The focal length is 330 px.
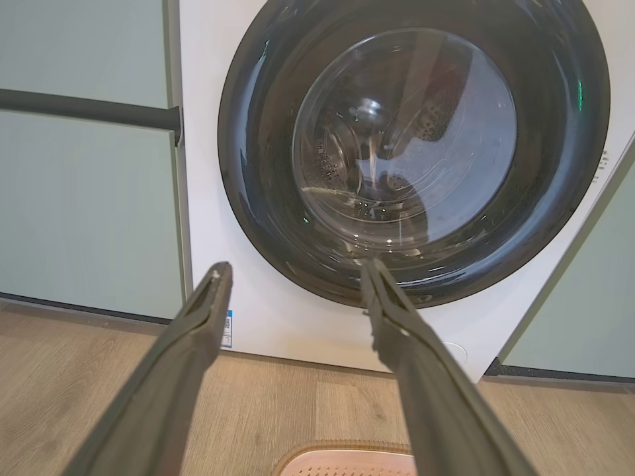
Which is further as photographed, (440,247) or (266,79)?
(440,247)

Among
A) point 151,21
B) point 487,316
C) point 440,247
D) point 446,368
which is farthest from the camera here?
point 487,316

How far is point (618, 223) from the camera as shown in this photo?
20.02 inches

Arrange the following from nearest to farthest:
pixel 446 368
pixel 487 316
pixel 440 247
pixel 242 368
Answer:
pixel 446 368
pixel 440 247
pixel 487 316
pixel 242 368

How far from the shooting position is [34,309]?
2.374 ft

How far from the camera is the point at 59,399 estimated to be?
56.3 cm

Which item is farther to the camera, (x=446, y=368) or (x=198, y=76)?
(x=198, y=76)

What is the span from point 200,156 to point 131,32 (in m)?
0.170

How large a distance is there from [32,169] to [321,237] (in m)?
0.468

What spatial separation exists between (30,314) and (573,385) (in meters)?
1.296

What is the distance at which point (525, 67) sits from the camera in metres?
0.372

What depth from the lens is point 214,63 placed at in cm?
38.5

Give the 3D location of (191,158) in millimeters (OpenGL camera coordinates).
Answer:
(-181, 113, -453)

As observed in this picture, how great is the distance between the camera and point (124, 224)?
1.732 ft

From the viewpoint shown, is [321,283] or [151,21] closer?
[151,21]

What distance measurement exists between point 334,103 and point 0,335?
2.747 feet

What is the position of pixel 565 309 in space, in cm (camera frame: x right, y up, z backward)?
(45.7, -13.3, -60.4)

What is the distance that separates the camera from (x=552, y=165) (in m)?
0.420

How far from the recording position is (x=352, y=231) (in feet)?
1.699

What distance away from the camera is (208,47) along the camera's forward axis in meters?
0.377

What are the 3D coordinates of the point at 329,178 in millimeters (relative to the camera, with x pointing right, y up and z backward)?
(18, 89, -487)

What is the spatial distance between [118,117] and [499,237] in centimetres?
56.9
